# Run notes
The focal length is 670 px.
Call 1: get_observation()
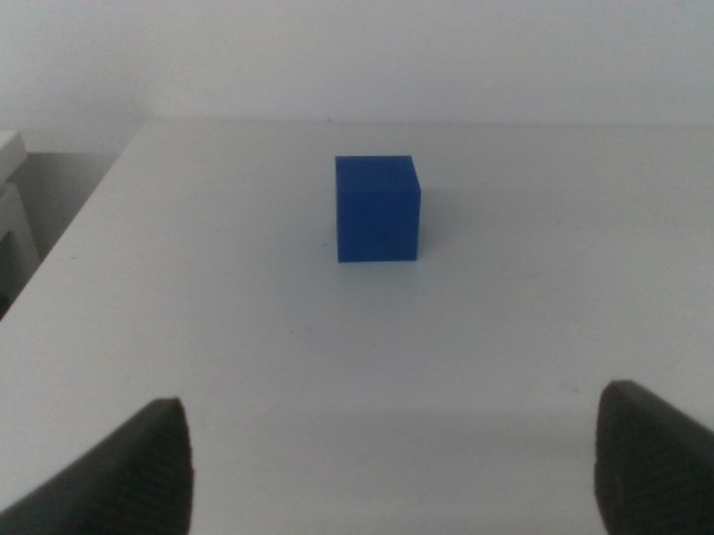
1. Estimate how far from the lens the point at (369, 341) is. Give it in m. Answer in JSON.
{"result_m": 0.372}
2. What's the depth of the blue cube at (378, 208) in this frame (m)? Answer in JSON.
{"result_m": 0.409}
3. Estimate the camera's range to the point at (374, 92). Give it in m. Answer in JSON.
{"result_m": 0.611}
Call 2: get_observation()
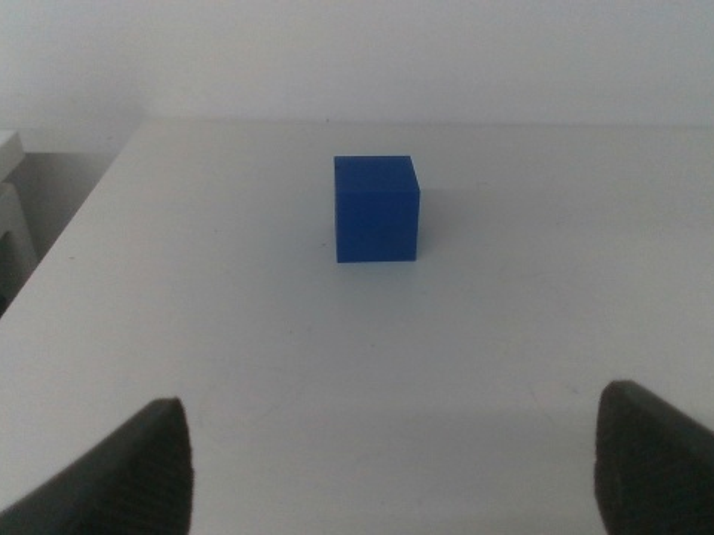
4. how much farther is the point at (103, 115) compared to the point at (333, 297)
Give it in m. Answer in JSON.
{"result_m": 0.225}
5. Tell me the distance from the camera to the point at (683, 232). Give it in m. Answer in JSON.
{"result_m": 0.461}
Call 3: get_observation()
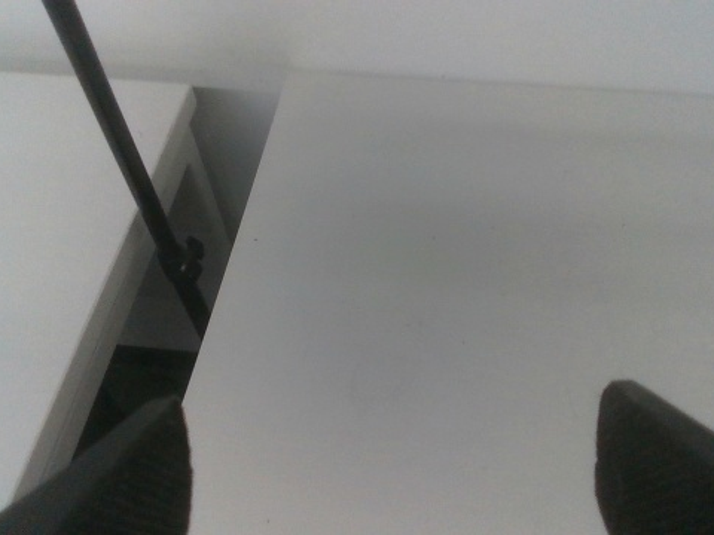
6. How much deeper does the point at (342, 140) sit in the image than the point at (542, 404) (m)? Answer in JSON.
{"result_m": 0.176}
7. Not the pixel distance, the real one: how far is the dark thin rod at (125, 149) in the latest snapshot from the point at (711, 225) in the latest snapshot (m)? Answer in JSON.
{"result_m": 0.479}
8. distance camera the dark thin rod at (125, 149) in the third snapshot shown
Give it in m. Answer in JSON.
{"result_m": 0.523}
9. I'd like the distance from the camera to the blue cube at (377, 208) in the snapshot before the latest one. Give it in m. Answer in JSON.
{"result_m": 0.408}
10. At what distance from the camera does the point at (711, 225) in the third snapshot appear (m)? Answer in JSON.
{"result_m": 0.557}
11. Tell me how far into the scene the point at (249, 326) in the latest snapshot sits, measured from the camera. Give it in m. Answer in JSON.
{"result_m": 0.540}
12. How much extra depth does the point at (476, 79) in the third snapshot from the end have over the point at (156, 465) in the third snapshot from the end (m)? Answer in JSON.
{"result_m": 0.499}
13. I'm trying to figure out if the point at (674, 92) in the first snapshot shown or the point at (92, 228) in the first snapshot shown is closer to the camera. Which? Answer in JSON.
{"result": "point at (92, 228) in the first snapshot shown"}
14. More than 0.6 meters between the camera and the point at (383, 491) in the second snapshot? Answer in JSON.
{"result": false}
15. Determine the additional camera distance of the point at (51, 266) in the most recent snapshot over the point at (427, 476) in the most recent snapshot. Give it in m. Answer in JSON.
{"result_m": 0.102}
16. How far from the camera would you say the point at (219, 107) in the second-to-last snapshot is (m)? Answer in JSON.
{"result_m": 0.624}
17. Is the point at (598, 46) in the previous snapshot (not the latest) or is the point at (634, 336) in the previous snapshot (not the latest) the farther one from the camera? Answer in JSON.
{"result": "point at (598, 46) in the previous snapshot (not the latest)"}
